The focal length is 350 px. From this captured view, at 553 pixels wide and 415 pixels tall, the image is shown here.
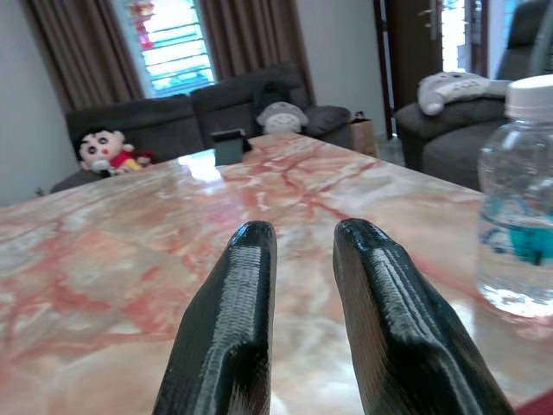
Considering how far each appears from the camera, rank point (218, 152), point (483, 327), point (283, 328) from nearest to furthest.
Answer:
point (483, 327) → point (283, 328) → point (218, 152)

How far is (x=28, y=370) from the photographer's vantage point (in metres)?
0.261

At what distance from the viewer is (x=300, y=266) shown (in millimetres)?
311

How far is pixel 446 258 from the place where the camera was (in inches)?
10.99

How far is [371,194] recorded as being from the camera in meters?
0.427

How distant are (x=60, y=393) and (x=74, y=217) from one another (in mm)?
459

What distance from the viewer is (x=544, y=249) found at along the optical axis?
0.184 metres

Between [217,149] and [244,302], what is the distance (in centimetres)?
72.1

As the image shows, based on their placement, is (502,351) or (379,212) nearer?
(502,351)

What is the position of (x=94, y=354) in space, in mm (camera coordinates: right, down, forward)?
(-140, 115, 262)

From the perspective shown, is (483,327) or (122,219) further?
(122,219)

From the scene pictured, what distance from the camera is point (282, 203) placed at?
46.0 cm

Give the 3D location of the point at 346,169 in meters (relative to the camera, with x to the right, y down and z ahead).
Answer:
(0.105, -0.055, 0.540)

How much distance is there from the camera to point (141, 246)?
0.428 metres

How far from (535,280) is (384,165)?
34.3cm

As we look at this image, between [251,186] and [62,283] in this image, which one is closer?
[62,283]

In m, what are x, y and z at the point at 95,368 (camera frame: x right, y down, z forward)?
(-0.131, 0.118, 0.247)

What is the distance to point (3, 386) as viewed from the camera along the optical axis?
0.251 meters

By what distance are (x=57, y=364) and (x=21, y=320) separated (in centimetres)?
10.6

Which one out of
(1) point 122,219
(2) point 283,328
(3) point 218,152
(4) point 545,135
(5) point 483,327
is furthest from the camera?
(3) point 218,152

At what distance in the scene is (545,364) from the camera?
0.598 ft

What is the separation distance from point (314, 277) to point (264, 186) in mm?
272

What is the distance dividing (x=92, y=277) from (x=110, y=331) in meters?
0.119
